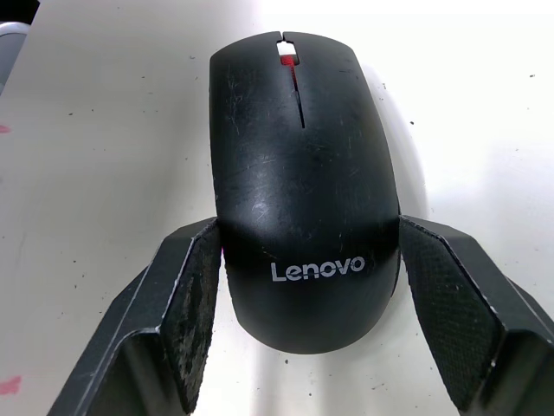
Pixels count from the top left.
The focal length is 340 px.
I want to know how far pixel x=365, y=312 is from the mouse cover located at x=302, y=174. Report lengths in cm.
Roughly 4.1 centimeters.

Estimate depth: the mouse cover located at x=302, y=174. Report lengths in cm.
About 9.2 centimeters from the camera.

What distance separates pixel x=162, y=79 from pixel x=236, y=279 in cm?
Just about 9.5 centimeters.

